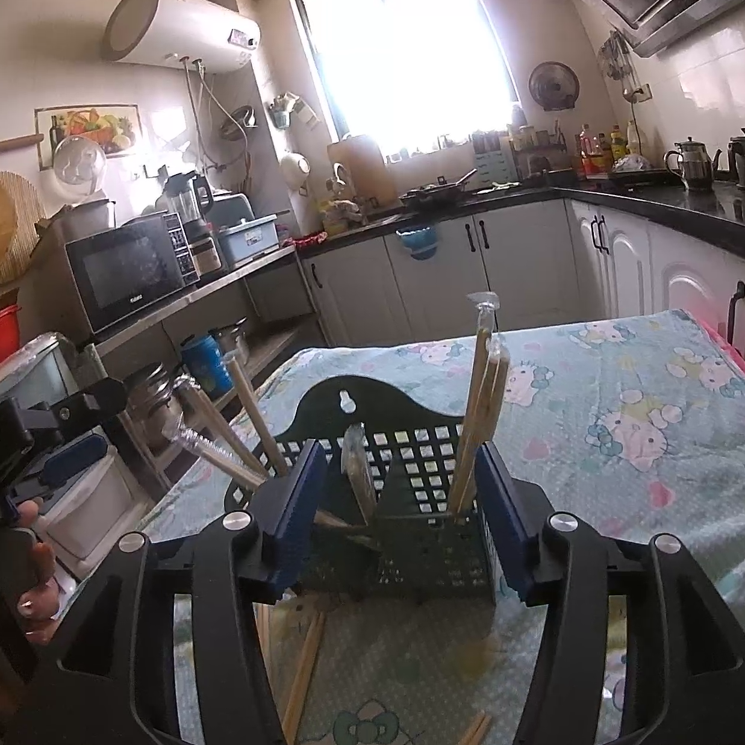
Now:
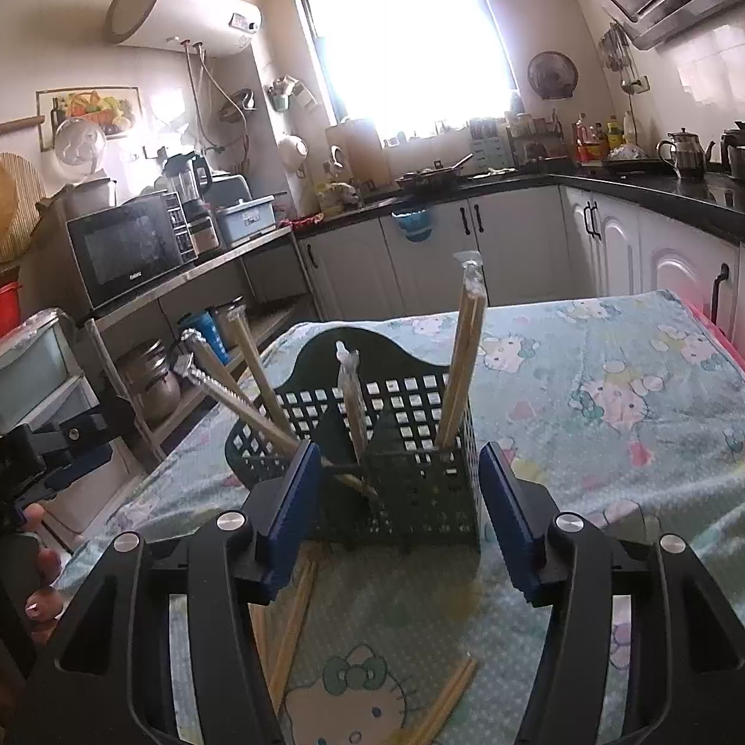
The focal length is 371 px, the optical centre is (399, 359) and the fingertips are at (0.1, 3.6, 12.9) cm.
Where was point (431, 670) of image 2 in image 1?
[444, 726]
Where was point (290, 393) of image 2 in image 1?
[292, 442]
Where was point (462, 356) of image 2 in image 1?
[481, 420]
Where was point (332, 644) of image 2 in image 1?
[342, 699]
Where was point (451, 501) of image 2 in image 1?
[463, 551]
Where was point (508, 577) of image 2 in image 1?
[523, 628]
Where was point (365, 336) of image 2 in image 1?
[372, 385]
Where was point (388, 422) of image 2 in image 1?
[397, 473]
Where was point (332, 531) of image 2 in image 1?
[340, 582]
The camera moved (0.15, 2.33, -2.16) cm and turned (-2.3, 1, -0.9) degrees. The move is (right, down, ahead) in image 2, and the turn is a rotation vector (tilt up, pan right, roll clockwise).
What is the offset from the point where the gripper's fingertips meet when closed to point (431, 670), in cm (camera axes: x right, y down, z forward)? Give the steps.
Match in image 1: (444, 726)
Lens distortion: too large to triangulate
Estimated depth ≈ 16.9 cm
Right of the camera ≈ 2.0 cm
Down from the camera ≈ 19.4 cm
From the fingertips = (right, down, depth) - fingertips = (2.0, 19.4, 16.9) - (0.1, 3.6, 12.9) = (1.9, 15.8, 4.0) cm
Between the fingers? no
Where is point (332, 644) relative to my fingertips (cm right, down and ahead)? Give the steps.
Match in image 1: (342, 699)
Lens distortion: too large to triangulate
Estimated depth ≈ 19.8 cm
Right of the camera ≈ -4.7 cm
Down from the camera ≈ 19.8 cm
From the fingertips = (right, down, depth) - fingertips = (-4.7, 19.8, 19.8) - (0.1, 3.6, 12.9) = (-4.8, 16.2, 6.9) cm
Between the fingers? no
